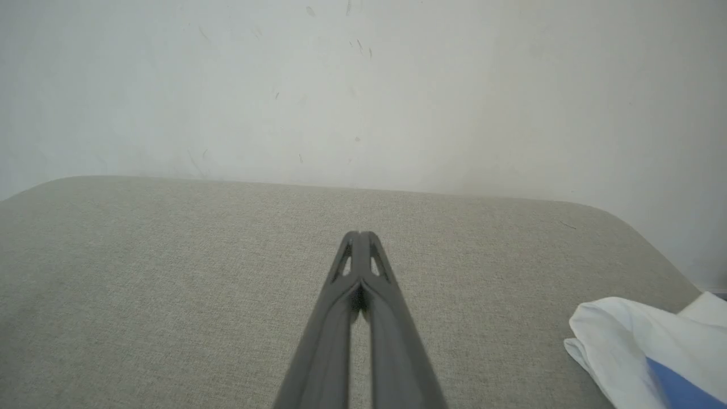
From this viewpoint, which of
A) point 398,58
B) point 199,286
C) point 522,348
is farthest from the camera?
point 398,58

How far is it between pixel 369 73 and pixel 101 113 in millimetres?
623

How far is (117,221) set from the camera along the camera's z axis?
373 mm

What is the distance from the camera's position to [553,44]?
0.429m

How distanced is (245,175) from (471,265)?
54.4 centimetres

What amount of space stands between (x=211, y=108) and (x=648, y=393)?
71.4 cm

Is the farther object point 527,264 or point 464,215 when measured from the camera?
point 464,215

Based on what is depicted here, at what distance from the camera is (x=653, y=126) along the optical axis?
1.548ft

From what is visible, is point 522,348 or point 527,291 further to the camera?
point 527,291

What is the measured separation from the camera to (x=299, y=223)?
1.182ft

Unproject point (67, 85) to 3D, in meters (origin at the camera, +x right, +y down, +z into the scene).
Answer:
(-0.655, -0.266, 0.589)

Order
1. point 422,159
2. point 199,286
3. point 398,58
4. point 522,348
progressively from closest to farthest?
point 522,348 → point 199,286 → point 398,58 → point 422,159

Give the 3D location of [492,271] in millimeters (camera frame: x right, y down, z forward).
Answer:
(138, 71, 295)

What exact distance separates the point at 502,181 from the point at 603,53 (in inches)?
10.23

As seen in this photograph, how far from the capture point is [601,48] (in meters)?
0.422

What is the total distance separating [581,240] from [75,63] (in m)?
0.971

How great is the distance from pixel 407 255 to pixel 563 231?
0.223 meters

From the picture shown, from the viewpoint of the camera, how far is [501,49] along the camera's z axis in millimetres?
444

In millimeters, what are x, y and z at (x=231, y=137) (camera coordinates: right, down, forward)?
(-282, -144, 604)

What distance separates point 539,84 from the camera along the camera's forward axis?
0.464 metres

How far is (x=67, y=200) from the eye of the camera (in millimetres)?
437

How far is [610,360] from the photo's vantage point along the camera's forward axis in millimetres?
185

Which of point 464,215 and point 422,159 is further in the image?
point 422,159
